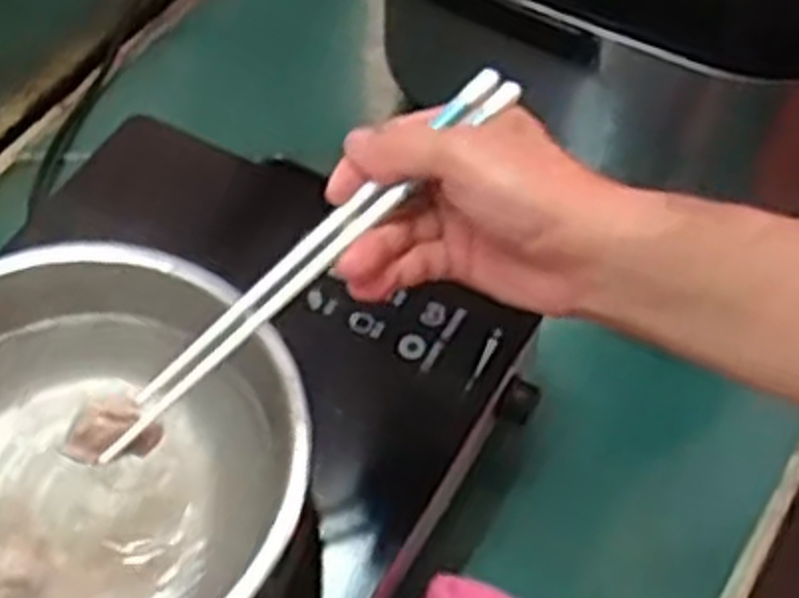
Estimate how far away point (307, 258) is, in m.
0.500
